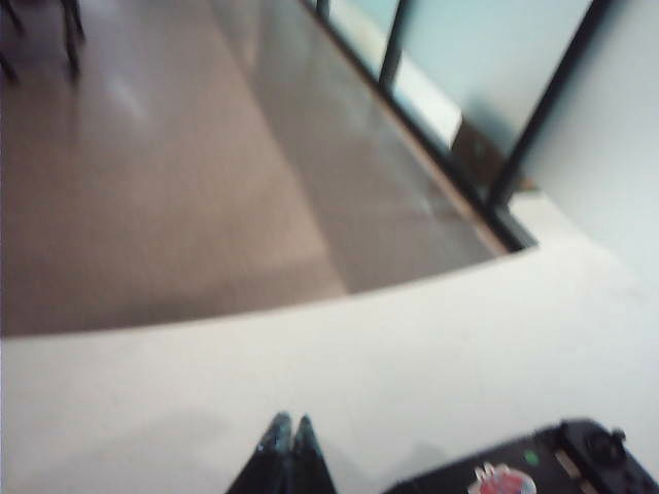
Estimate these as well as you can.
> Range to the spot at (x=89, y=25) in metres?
2.49
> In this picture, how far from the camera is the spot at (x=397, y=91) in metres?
2.52
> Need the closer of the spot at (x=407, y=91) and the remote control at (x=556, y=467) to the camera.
remote control at (x=556, y=467)
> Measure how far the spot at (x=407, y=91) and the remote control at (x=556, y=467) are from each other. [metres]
2.36
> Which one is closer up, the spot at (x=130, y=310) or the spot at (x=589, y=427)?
spot at (x=589, y=427)
